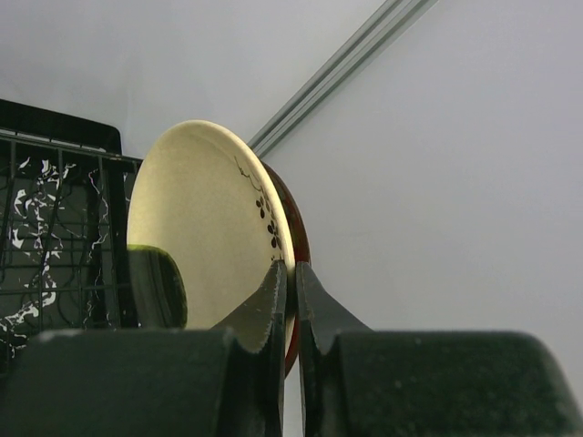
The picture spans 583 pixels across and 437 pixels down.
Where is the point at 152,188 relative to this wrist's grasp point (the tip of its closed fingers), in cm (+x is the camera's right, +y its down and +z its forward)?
(-8.5, -4.0, 6.6)

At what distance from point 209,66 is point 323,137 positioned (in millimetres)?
175

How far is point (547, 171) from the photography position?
1.047 ft

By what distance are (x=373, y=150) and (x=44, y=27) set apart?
36.9 cm

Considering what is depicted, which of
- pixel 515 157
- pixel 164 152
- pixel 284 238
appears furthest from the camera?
pixel 515 157

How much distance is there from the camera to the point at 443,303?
0.38 m

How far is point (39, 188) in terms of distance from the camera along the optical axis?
1.465 feet

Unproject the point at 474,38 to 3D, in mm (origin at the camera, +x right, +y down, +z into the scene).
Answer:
(187, -192, 369)

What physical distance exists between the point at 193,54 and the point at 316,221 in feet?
0.86

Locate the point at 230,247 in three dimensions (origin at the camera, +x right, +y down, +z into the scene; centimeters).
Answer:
(-3.5, 1.3, 19.2)

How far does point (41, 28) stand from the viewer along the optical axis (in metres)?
0.34

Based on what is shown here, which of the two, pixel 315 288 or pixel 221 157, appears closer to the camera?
pixel 315 288

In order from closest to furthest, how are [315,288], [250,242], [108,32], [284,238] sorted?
[315,288]
[284,238]
[250,242]
[108,32]

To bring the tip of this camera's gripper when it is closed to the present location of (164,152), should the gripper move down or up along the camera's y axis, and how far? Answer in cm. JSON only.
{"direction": "up", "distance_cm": 5.9}

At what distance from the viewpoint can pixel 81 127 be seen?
45.3 centimetres

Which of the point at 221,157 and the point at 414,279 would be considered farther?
the point at 414,279

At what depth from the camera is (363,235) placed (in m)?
0.45

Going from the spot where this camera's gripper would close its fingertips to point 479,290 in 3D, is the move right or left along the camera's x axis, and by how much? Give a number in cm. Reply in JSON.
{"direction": "right", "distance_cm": 18.5}

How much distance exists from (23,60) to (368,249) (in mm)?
429

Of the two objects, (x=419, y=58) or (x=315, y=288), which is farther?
(x=419, y=58)

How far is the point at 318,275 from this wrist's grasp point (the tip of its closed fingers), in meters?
0.35

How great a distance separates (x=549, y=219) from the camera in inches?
12.43

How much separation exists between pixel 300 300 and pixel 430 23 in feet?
1.38

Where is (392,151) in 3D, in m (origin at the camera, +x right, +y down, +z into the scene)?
(0.116, -0.085, 0.427)

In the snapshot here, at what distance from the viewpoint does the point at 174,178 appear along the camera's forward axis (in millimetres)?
209

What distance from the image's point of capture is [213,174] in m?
0.19

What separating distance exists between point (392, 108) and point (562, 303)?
268mm
